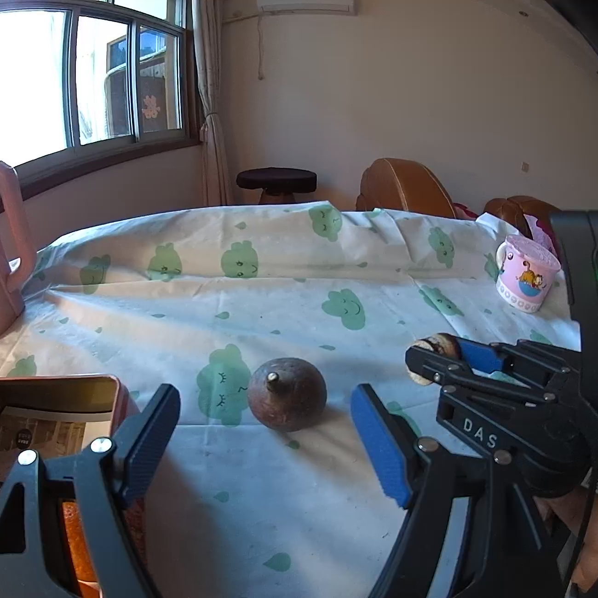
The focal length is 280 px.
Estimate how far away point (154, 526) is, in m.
0.117
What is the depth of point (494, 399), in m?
0.090
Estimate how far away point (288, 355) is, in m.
0.223
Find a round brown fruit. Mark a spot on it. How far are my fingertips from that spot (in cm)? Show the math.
Where the fingertips would meet: pixel (263, 388), depth ≈ 13.1 cm
Round brown fruit: pixel (286, 393), depth ≈ 15.2 cm
Forward = object depth - fingertip depth = 15.2 - 13.1 = 2.1 cm
Right of the fingertips ≈ 1.3 cm
Down from the fingertips ≈ 0.9 cm
Distance = sqrt(forward^2 + right^2 + down^2) = sqrt(2.1^2 + 1.3^2 + 0.9^2) = 2.6 cm
